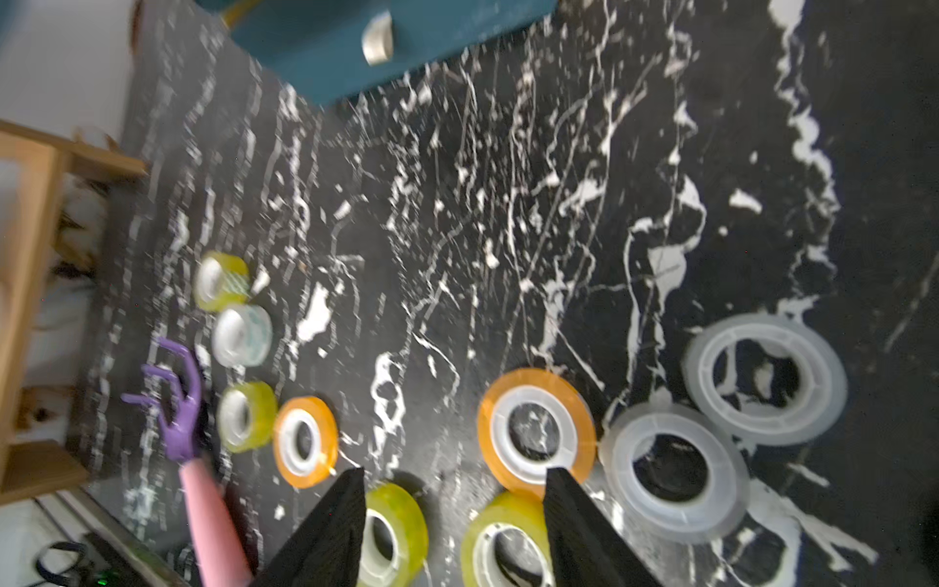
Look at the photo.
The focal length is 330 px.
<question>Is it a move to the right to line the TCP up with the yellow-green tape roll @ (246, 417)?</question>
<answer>No.</answer>
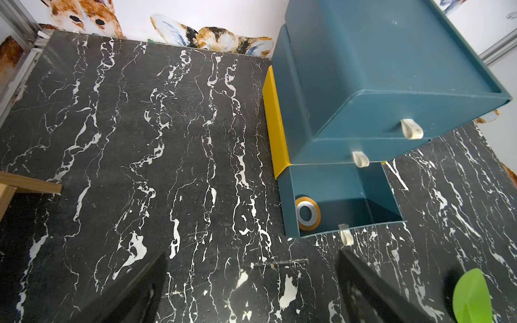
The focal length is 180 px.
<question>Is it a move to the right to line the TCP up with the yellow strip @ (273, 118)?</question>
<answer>Yes.</answer>
